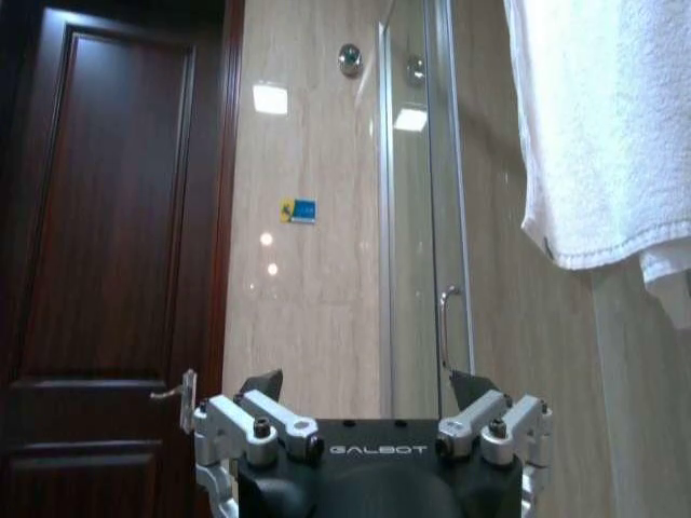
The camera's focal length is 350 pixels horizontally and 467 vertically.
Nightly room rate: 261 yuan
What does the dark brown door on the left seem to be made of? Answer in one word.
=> Wood
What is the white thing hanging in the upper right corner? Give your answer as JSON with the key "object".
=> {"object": "towel"}
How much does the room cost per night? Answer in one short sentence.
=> The room costs 261 yuan per night.
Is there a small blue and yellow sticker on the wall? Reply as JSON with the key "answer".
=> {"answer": "yes"}
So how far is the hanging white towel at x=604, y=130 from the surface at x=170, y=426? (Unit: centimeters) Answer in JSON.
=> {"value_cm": 119.8}
